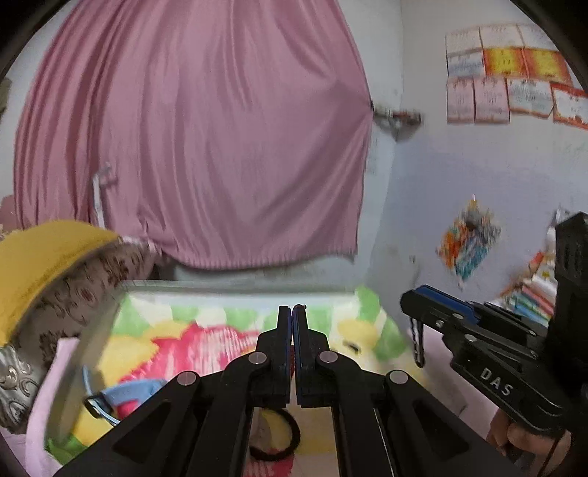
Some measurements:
For this image, determine the depth of the spot at pixel (x=172, y=281). Spell it out.
One hundred twenty-six centimetres.
Say which is nearer to the lens: the spot at pixel (x=247, y=90) or the spot at pixel (x=358, y=303).
The spot at pixel (x=358, y=303).
How far away from the viewer does the spot at pixel (x=317, y=105) sit? Spell it out.
One hundred three centimetres.
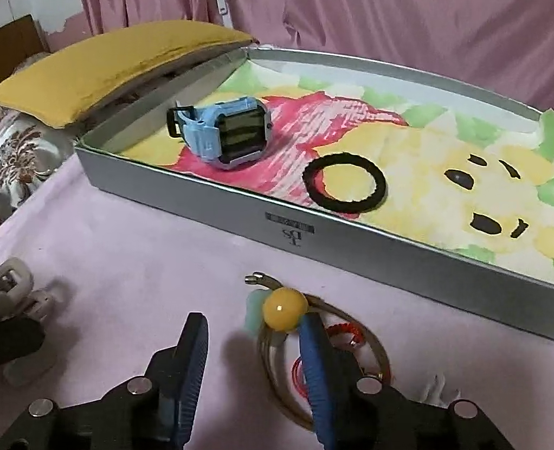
For this image, determine the depth of the spot at pixel (x=350, y=411). Spell it out.
Seven centimetres.
Say which is nearer to the lens: the spot at pixel (x=368, y=310) or the spot at pixel (x=255, y=380).
The spot at pixel (x=255, y=380).
How far away from the viewer does the spot at pixel (x=226, y=322) sit? Spell it out.
Fourteen centimetres.
